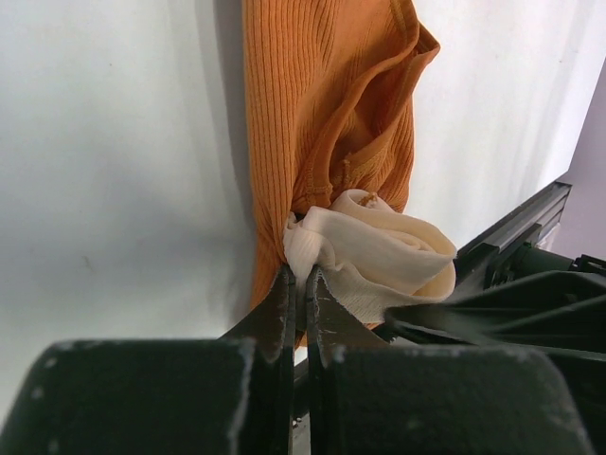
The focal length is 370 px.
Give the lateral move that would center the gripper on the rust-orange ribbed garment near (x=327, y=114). right by 1.1 cm
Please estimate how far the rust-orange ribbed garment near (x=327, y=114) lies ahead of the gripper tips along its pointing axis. 4.6 cm
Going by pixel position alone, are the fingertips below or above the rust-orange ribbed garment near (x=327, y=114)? below
